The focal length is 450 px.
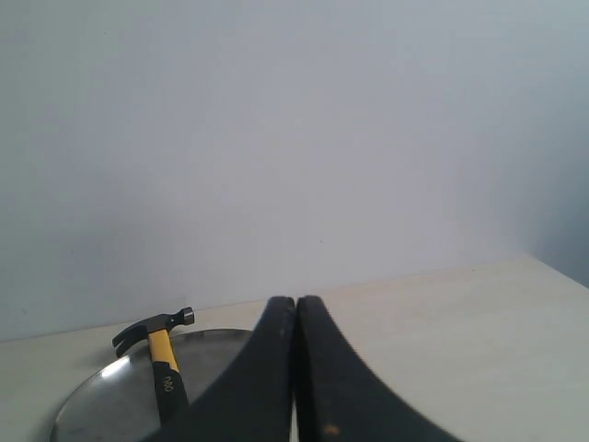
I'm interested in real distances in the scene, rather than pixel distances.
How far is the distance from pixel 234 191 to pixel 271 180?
5.5cm

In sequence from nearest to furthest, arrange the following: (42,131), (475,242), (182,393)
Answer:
(182,393) < (42,131) < (475,242)

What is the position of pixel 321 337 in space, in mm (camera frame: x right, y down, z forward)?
(6, 27, 93)

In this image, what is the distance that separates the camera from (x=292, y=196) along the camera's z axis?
0.644 meters

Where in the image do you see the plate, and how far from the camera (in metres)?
(102, 401), 0.500 metres

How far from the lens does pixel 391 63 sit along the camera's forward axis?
596 millimetres

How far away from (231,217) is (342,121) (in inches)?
8.09

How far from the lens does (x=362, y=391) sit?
75 mm

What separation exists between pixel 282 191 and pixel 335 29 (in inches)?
8.77

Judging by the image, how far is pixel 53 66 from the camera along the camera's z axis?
545 millimetres

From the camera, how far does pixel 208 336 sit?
23.23 inches

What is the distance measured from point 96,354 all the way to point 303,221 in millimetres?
331

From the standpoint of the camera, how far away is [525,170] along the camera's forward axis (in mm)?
676

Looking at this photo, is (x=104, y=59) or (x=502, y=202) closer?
(x=104, y=59)

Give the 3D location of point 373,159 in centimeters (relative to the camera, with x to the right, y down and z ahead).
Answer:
(11.2, -6.2, 64.0)

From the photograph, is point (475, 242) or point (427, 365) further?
point (475, 242)

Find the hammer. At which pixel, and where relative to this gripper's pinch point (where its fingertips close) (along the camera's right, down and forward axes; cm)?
[164,364], offset (-14.0, 14.2, 37.6)

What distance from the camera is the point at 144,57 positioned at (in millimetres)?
553

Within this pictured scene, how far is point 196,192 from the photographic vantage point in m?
0.624
